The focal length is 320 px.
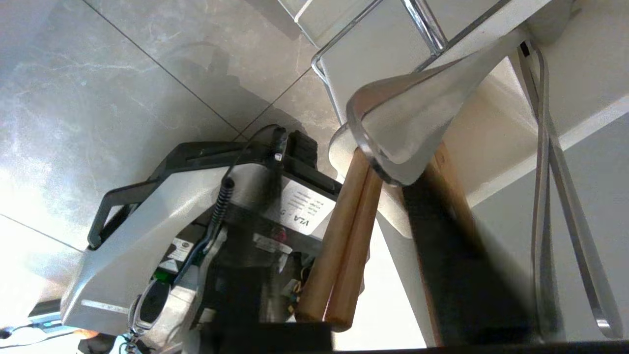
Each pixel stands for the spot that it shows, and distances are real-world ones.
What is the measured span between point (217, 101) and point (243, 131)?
0.291 feet

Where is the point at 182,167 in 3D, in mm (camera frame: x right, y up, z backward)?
(-224, 23, -547)

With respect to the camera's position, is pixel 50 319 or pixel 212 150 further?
pixel 50 319

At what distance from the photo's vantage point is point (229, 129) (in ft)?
2.49

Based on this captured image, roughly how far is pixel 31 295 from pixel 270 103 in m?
1.04

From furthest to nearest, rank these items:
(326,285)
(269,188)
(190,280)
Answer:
(190,280), (269,188), (326,285)

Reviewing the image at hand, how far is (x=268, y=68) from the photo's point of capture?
0.69 m

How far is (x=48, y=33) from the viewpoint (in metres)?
0.63

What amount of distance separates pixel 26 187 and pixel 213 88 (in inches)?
22.51

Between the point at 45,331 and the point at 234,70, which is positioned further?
the point at 45,331

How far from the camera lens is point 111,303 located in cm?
69.9

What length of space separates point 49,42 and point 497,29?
818mm

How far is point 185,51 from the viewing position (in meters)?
0.66

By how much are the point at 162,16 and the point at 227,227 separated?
1.424 feet

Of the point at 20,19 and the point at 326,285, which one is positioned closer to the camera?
the point at 326,285

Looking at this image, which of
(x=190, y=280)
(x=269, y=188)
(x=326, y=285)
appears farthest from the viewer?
(x=190, y=280)

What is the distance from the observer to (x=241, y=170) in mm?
535

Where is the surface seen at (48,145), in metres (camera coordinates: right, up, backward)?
(-0.631, 0.084, -0.758)

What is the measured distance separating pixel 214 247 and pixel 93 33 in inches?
19.39

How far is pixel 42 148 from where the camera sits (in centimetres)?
76.2

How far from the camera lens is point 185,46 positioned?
656mm

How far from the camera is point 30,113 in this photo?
0.71 metres

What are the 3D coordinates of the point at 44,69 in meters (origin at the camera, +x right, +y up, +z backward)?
(-0.561, 0.232, -0.664)
